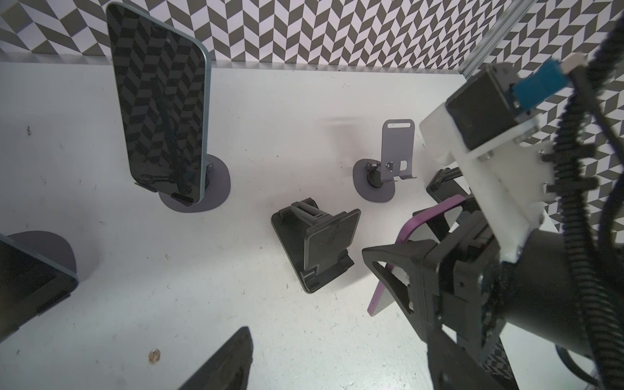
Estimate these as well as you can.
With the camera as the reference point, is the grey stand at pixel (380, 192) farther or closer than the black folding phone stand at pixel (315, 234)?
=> Farther.
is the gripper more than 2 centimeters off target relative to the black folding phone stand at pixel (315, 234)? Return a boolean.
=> True
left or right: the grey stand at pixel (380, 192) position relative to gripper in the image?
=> Right.
